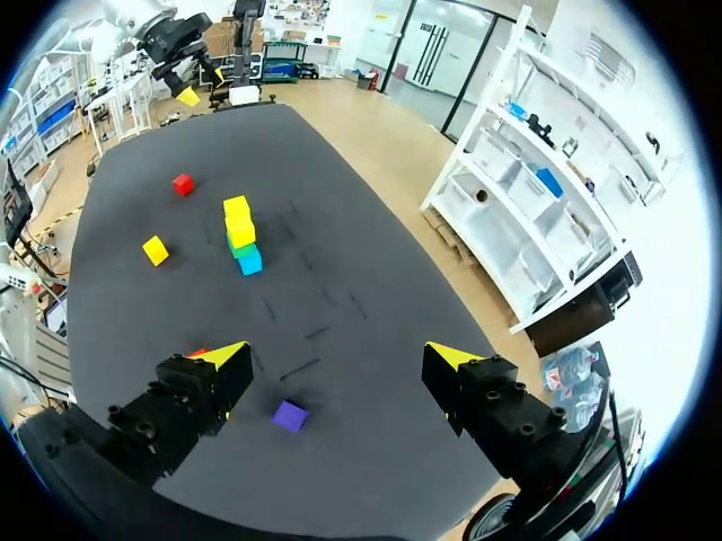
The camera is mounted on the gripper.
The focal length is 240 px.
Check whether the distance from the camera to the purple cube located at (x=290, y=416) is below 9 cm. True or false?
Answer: False
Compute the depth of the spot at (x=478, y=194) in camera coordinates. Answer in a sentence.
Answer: Seen from the camera, the spot at (x=478, y=194) lies at a depth of 120.2 cm.
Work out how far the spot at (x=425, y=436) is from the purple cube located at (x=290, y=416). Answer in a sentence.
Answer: The direct distance between the spot at (x=425, y=436) and the purple cube located at (x=290, y=416) works out to 19.1 cm.
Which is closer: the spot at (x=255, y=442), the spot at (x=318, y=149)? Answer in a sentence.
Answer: The nearer to the camera, of the spot at (x=255, y=442) and the spot at (x=318, y=149), is the spot at (x=255, y=442).
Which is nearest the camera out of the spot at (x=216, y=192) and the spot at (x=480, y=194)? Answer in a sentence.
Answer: Between the spot at (x=480, y=194) and the spot at (x=216, y=192), the nearer to the camera turns out to be the spot at (x=216, y=192).
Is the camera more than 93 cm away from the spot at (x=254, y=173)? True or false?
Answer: False
